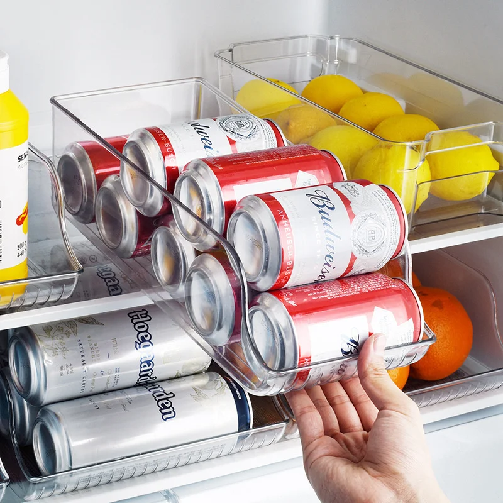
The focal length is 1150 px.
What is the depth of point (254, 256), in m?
0.755
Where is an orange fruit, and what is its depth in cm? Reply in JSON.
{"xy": [446, 334], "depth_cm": 99.7}
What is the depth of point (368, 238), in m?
0.766
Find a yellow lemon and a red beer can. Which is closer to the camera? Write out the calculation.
Yellow lemon: pixel (396, 171), depth ≈ 88.3 cm
Red beer can: pixel (317, 232), depth ≈ 74.9 cm
Comparison: 74.9 < 88.3
Closer: red beer can
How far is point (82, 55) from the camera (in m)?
1.047
